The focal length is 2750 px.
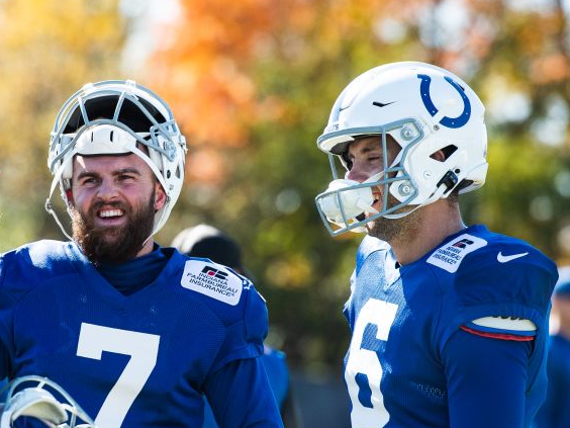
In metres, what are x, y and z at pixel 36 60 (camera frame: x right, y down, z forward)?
(-5.04, -3.12, 55.74)

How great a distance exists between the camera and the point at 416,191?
653 centimetres

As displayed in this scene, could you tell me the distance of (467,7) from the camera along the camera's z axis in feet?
177

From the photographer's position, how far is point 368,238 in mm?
7215

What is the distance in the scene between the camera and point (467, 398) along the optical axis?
5957 mm

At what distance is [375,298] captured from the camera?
263 inches

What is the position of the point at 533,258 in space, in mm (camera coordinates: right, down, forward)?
(557, 100, 6210)

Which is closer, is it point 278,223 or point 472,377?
point 472,377

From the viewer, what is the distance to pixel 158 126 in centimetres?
729

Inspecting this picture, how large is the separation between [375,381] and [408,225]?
16.9 inches

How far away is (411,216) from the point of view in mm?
6637

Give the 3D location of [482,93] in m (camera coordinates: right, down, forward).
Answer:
(3.85, -2.35, 53.97)

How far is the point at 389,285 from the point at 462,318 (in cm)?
62

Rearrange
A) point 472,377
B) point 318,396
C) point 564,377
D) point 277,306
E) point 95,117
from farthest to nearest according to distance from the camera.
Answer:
point 277,306 → point 318,396 → point 564,377 → point 95,117 → point 472,377

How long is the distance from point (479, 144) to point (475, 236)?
15.4 inches

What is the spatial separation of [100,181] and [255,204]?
45553 millimetres

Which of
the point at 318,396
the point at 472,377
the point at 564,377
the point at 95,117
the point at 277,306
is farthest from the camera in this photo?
the point at 277,306

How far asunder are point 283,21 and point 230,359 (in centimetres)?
4701

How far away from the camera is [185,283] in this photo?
714 cm

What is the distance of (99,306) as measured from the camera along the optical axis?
7.04 m

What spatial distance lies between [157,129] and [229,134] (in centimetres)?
4661

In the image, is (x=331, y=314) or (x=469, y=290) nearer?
(x=469, y=290)
